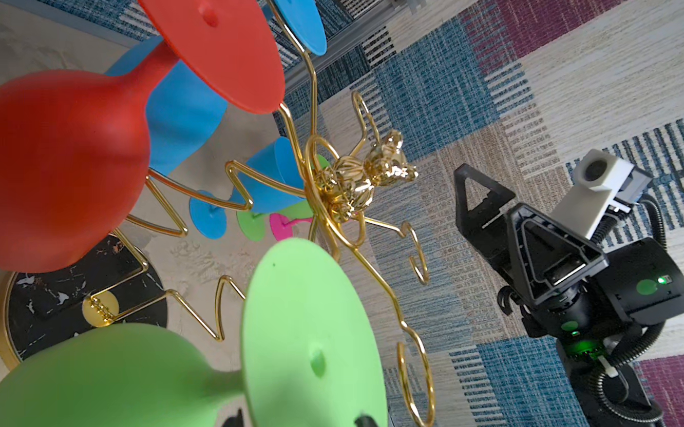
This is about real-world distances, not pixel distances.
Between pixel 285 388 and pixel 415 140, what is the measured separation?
75.4 centimetres

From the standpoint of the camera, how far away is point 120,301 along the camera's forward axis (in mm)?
329

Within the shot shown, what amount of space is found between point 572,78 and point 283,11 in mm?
671

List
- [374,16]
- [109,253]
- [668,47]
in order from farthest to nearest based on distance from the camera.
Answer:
[374,16] → [668,47] → [109,253]

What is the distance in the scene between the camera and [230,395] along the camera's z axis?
0.12m

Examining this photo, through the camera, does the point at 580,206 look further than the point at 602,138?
No

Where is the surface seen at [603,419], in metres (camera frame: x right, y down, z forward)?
(0.272, 0.205, 0.388)

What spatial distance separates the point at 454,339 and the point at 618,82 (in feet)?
1.76

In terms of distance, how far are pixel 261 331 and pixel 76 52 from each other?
503 millimetres

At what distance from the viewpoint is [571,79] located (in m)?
0.69

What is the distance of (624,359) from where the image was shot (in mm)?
376

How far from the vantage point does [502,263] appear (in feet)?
1.26

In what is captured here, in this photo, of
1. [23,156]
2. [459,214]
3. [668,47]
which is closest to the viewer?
[23,156]

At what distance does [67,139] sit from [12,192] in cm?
3.6

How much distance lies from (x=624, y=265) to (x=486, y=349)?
0.46 metres

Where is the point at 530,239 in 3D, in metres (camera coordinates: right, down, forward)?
(0.164, 0.023, 0.327)

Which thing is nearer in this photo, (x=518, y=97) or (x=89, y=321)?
(x=89, y=321)

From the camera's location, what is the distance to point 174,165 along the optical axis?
27.5 cm

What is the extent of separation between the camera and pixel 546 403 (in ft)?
2.43

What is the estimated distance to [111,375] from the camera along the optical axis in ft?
0.40

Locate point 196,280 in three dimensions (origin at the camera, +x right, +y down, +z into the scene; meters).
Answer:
(-0.203, 0.088, 0.453)

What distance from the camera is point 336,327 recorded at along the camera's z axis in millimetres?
120

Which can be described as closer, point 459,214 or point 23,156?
point 23,156
